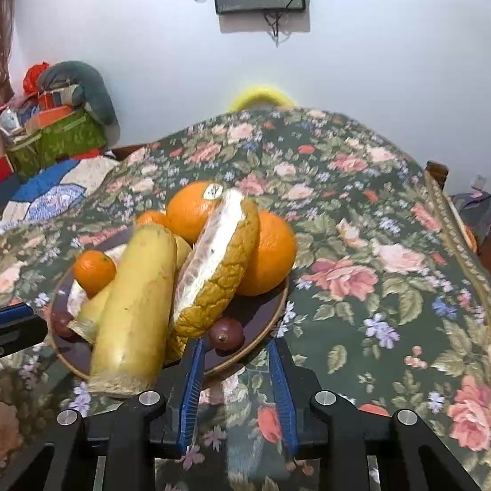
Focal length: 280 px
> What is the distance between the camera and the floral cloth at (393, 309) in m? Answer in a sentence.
Its depth is about 0.177 meters.
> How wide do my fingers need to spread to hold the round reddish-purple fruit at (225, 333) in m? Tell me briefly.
About 0.020 meters across.
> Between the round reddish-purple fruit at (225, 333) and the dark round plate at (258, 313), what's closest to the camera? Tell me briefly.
The round reddish-purple fruit.
